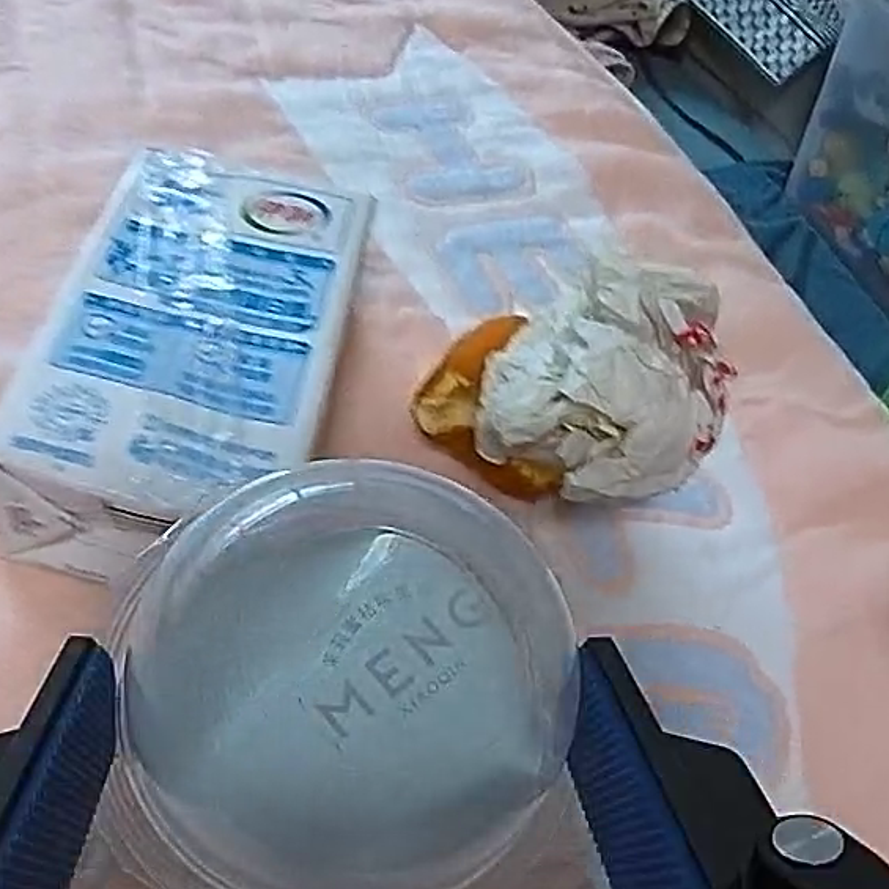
In the real world, how wide is the object at (186, 351)? Report lengths in centimetres. Use a full sentence. Width-wise, the object at (186, 351) comes in at 6cm.
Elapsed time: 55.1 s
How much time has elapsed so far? 55.1 s
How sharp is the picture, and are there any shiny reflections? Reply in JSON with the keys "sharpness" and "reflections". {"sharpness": "somewhat soft", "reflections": true}
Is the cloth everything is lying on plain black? No, it's peach with pale lettering.
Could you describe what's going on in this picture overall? A gripper with blue-lined jaws holds a round, clear plastic container over a peach-coloured cloth with large pale lettering. Also on the cloth are a blue-and-white plastic-wrapped package and a crumpled whitish wad next to some orange peel. Some clutter is visible past the edge of the cloth at the upper right.
